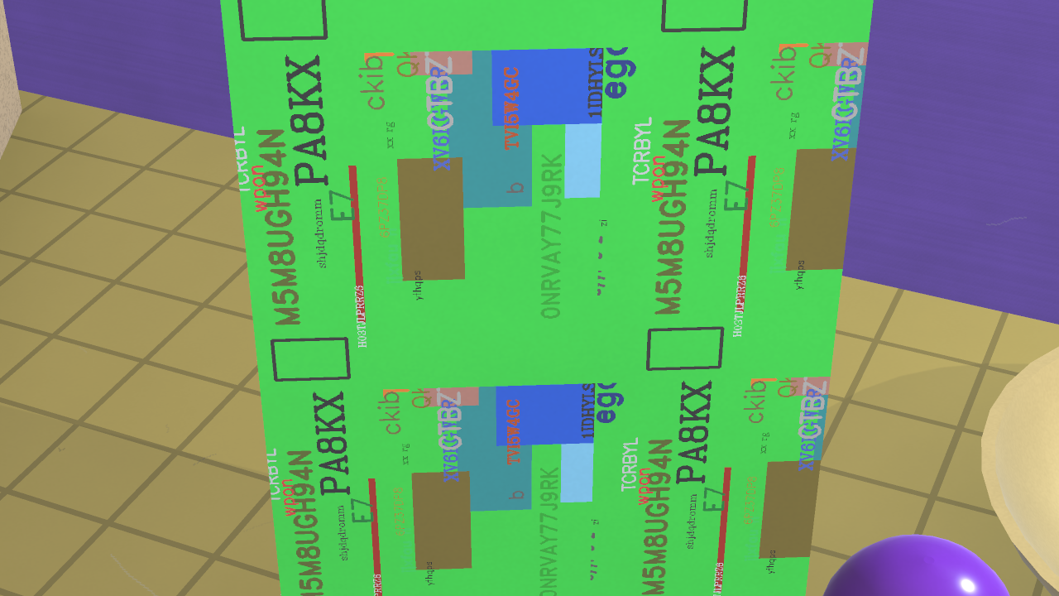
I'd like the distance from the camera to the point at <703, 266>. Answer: 280 millimeters
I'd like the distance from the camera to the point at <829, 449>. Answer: 440 millimeters
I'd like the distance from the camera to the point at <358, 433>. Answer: 295 millimeters
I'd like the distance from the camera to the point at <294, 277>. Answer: 277 millimeters
